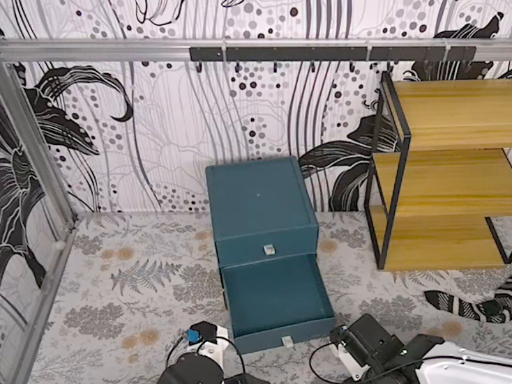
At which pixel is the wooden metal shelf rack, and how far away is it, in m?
(460, 171), 1.084 m
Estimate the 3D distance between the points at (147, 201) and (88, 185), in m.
0.138
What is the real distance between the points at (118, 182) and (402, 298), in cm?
70.5
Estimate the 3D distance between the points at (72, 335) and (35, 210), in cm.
31.2
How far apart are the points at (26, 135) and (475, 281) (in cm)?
100.7
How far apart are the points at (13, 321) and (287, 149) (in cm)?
68.3
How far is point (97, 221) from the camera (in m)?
1.230
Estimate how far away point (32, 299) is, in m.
1.136
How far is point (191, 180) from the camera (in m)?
1.195
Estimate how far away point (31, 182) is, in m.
1.110
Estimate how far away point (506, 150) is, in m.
1.140
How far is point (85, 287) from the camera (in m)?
1.105
